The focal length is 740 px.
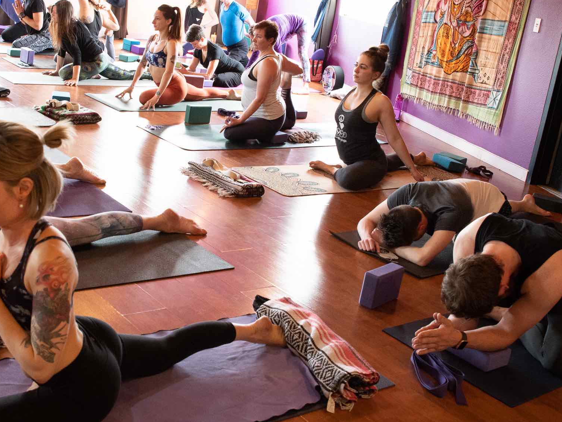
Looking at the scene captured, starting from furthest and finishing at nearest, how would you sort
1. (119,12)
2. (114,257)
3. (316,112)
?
1. (119,12)
2. (316,112)
3. (114,257)

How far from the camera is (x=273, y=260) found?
380cm

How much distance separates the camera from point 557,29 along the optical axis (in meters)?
6.05

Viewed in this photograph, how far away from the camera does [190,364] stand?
8.87ft

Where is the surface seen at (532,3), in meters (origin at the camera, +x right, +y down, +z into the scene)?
(2.09, -1.74, 6.32)

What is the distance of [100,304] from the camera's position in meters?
3.00

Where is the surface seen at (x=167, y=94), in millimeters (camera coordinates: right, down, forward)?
(-1071, -1100, 6834)

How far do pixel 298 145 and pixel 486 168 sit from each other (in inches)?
62.7

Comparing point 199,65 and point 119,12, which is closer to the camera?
point 199,65

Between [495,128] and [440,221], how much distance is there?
3221 mm

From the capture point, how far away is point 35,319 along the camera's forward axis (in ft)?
5.98

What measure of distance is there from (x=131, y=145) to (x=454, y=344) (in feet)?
10.6

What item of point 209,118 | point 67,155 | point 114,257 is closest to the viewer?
point 114,257

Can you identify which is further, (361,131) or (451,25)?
(451,25)

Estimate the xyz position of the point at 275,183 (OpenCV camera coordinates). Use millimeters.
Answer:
(-45, -190, 5105)

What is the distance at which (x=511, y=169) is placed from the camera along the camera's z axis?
6526mm

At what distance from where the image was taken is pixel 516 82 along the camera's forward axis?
651 centimetres

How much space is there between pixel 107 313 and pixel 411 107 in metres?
5.68

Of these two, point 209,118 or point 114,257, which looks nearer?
point 114,257

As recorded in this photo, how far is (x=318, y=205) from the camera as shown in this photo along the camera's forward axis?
4.82m

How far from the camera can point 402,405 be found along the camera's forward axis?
9.03ft

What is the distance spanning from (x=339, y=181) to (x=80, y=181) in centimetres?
184

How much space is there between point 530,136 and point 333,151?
163 centimetres
